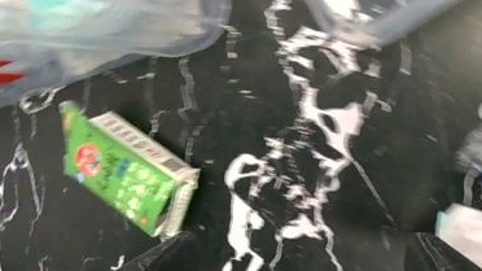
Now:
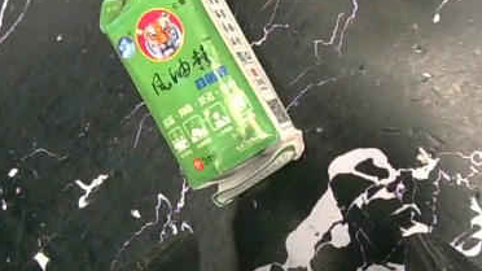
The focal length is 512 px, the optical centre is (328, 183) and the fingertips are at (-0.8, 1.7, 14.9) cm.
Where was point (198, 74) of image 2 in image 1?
[116, 169]
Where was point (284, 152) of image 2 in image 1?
[182, 188]
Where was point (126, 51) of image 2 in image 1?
[80, 178]
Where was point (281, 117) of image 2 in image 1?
[176, 167]
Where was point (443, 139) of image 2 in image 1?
[276, 124]
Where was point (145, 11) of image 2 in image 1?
[76, 151]
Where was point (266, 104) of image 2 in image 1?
[160, 165]
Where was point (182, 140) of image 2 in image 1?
[129, 211]
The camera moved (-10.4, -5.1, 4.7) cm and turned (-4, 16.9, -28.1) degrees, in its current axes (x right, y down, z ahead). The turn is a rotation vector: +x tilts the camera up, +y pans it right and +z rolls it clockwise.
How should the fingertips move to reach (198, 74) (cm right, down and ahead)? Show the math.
Match in image 1: (116, 169)
Lens distortion: small
With the camera's turn undone = (116, 169) rotated by (4, -16.9, 28.1) degrees = (-39, -31)
Disparity in x = -39 - 198 = -237 px
Pixels from centre = -39 - 328 = -367 px
Depth = (focal length · move right - pixels from centre · move ahead) / disparity = (512 · (-10.4) - (-367) · 4.7) / (-237) = (-5324.8 - (-1724.9)) / (-237) = -3599.9 / (-237) = 15.2 cm
Right of the camera = (x - centre x) · depth / focal length = (198 - 328) · 15.2 / 512 = -3.9 cm
Down from the camera = (y - centre y) · depth / focal length = (74 - 183) · 15.2 / 512 = -3.2 cm
Offset = (right, down, depth) - fingertips = (-3.9, -3.2, 15.2) - (-0.8, 1.7, 14.9) = (-3.1, -4.9, 0.3) cm
Between the fingers? no
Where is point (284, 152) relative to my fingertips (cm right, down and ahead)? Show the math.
Match in image 1: (182, 188)
Lens distortion: small
With the camera's turn undone = (182, 188) rotated by (4, -16.9, 28.1) degrees = (30, 32)
Disparity in x = 30 - 284 = -254 px
Pixels from centre = 30 - 328 = -298 px
Depth = (focal length · move right - pixels from centre · move ahead) / disparity = (512 · (-10.4) - (-298) · 4.7) / (-254) = (-5324.8 - (-1400.6)) / (-254) = -3924.2 / (-254) = 15.4 cm
Right of the camera = (x - centre x) · depth / focal length = (284 - 328) · 15.4 / 512 = -1.3 cm
Down from the camera = (y - centre y) · depth / focal length = (152 - 183) · 15.4 / 512 = -0.9 cm
Offset = (right, down, depth) - fingertips = (-1.3, -0.9, 15.4) - (-0.8, 1.7, 14.9) = (-0.5, -2.6, 0.5) cm
Between the fingers? no
